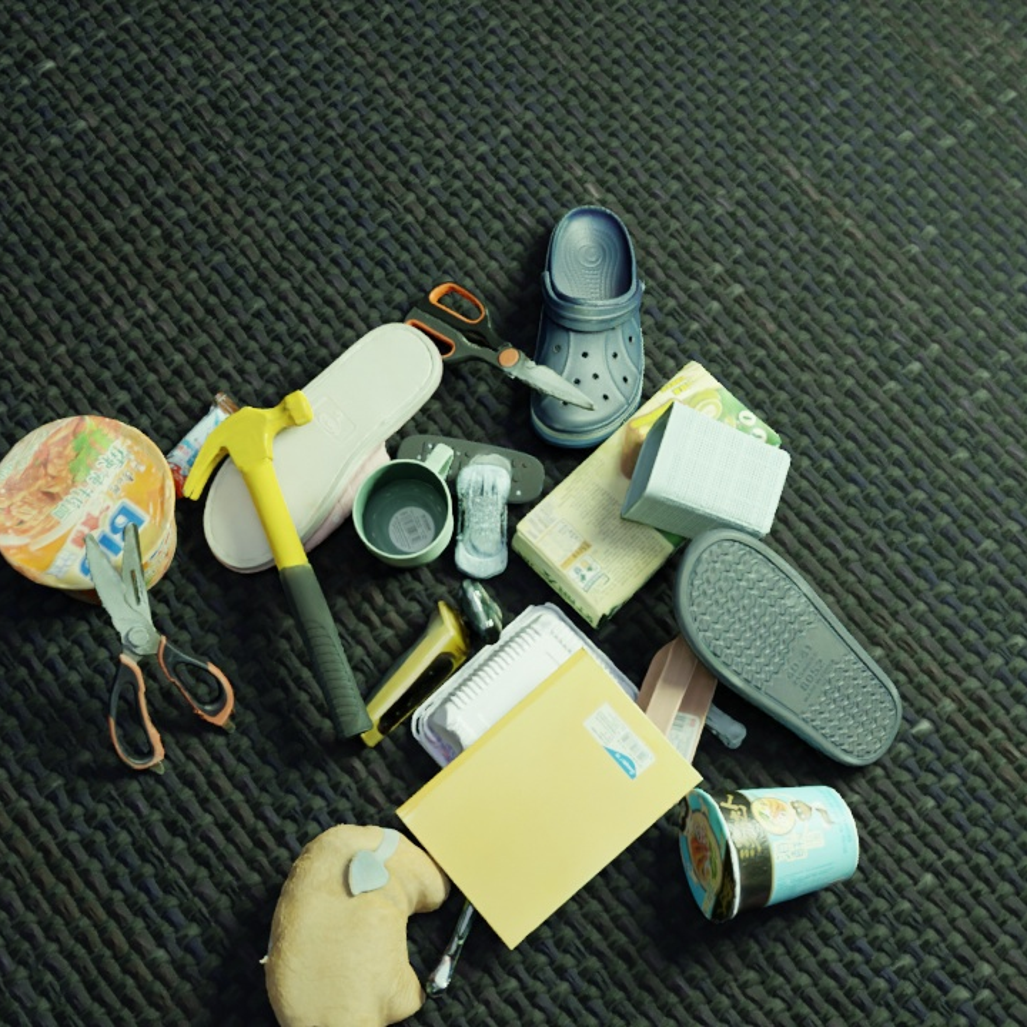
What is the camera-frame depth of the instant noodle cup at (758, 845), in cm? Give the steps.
Edges: (679, 851), (860, 851)
Physical span parallel to the image plane ≈ 14.9 cm
Span in pixels = 860 − 679 = 181 px
Focal length ≈ 1310 px
Depth = focal length × physical span ÷ span in pixels = 1310 × 14.9 ÷ 181 = 107.8 cm
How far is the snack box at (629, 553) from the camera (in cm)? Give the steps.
Edges: (735, 397), (549, 586)
Physical span parallel to the image plane ≈ 23.9 cm
Span in pixels = √((735 − 549)² + (586 − 397)²) = 265 px
Depth = focal length × physical span ÷ span in pixels = 1310 × 23.9 ÷ 265 = 118.1 cm
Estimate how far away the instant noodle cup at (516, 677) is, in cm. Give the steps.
Edges: (411, 735), (613, 663)
Physical span parallel to the image plane ≈ 18.2 cm
Span in pixels = √((613 − 411)² + (735 − 663)²) = 214 px
Depth = focal length × physical span ÷ span in pixels = 1310 × 18.2 ÷ 214 = 111.4 cm
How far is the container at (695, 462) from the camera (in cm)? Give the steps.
Edges: (638, 456), (778, 503)
Physical span parallel to the image plane ≈ 12.6 cm
Span in pixels = √((778 − 638)² + (503 − 456)²) = 148 px
Depth = focal length × physical span ÷ span in pixels = 1310 × 12.6 ÷ 148 = 111.5 cm
